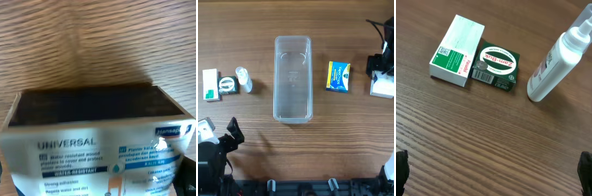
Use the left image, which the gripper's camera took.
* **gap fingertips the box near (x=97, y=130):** 0.04 metres
